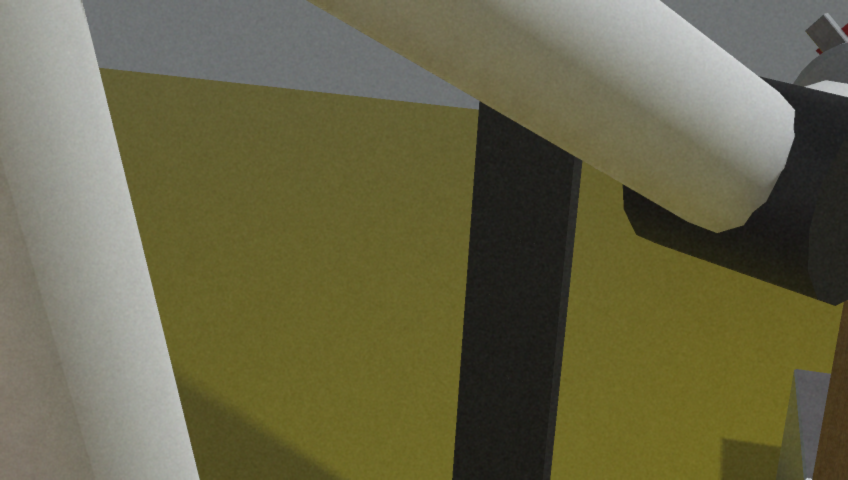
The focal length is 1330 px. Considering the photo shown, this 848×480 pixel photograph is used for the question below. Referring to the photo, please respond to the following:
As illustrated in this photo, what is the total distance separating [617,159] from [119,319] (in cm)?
17.7

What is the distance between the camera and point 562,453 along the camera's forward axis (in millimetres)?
2498

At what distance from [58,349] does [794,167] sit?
26.1 centimetres

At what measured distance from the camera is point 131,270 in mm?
325

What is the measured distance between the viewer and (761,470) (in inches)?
97.62

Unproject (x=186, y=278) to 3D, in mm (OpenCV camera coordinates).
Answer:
(-569, 92, 3198)

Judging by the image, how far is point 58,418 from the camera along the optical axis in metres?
0.322

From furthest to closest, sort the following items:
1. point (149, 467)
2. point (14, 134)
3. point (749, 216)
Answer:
point (749, 216), point (149, 467), point (14, 134)

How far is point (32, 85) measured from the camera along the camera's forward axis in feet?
0.943

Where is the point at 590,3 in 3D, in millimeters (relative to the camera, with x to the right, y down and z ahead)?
(47, -67, 380)

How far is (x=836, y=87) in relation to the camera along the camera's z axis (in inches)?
21.18

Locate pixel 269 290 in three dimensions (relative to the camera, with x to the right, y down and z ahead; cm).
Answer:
(-36.6, 11.9, 315.7)

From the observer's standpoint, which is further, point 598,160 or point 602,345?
point 602,345

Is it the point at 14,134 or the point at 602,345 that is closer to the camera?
the point at 14,134

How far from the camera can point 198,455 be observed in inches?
95.12

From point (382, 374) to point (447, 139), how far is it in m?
1.812

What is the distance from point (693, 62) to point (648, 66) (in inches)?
0.92

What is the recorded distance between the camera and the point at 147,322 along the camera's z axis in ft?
1.098

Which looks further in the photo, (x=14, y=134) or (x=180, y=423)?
(x=180, y=423)

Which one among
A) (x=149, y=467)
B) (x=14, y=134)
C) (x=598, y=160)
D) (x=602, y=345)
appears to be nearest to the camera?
(x=14, y=134)

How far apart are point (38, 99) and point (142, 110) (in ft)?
14.481

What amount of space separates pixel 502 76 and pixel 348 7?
0.176 feet

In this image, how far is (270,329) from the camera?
2.949 m
